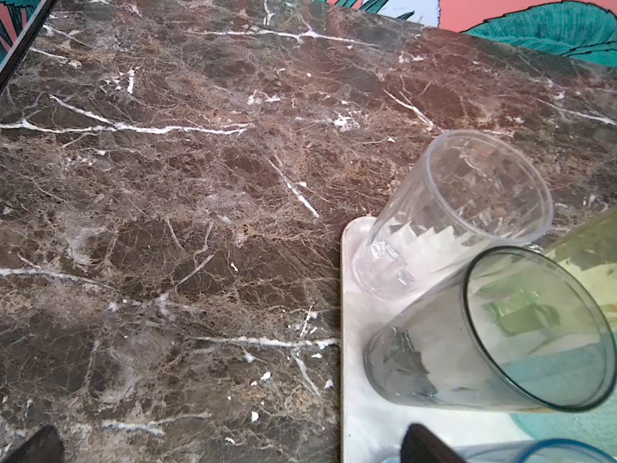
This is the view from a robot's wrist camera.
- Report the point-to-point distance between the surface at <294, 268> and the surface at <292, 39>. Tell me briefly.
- 0.338 m or so.
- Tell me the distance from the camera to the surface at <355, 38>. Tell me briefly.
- Approximately 0.557 m.
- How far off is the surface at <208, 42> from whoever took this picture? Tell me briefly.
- Roughly 0.462 m.
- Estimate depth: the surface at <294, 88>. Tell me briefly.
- About 0.468 m from the camera.
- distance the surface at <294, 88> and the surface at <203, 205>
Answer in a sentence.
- It's about 0.212 m.
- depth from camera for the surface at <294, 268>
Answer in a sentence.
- The surface at <294, 268> sits about 0.345 m away.
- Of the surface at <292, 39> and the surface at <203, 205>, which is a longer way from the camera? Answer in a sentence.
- The surface at <292, 39> is deeper.
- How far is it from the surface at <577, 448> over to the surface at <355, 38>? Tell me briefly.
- ~0.521 m
